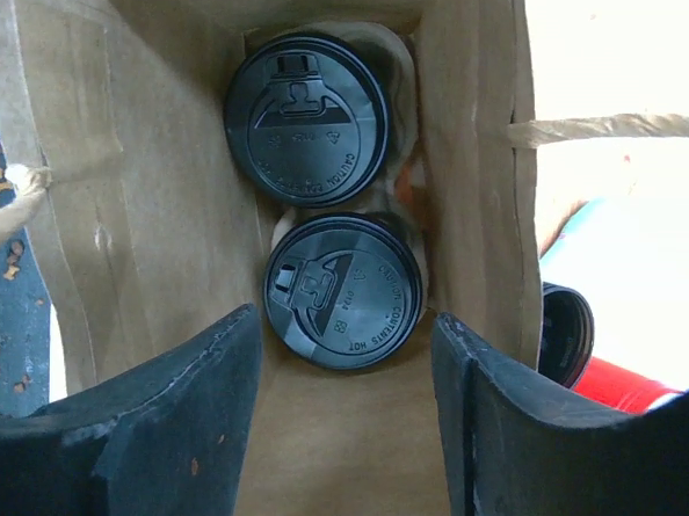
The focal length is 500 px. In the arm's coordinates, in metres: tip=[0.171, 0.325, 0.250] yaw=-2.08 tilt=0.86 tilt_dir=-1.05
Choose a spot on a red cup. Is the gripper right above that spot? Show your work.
Red cup: at (621, 389)
Going straight down, the gripper lands at: (191, 236)
Gap right in the image ≈ 0.314 m
Gap up in the image ≈ -0.140 m
Image right, in the arm's axes = (cos(yaw), sin(yaw)) = (cos(-2.08), sin(-2.08)) = (-0.487, -0.873)
Image up, in the arm's axes = (-sin(yaw), cos(yaw)) = (0.873, -0.487)
Move = gap right · image right + gap up · image up = 0.314 · (-0.487, -0.873) + (-0.140) · (0.873, -0.487) = (-0.275, -0.206) m
Target = tip + move = (0.171, 0.325) + (-0.275, -0.206) = (-0.104, 0.119) m
Length of the move = √((-0.275)² + (-0.206)²) = 0.344 m
Lined up (within 0.02 m)? 0.344 ≥ 0.02, so no
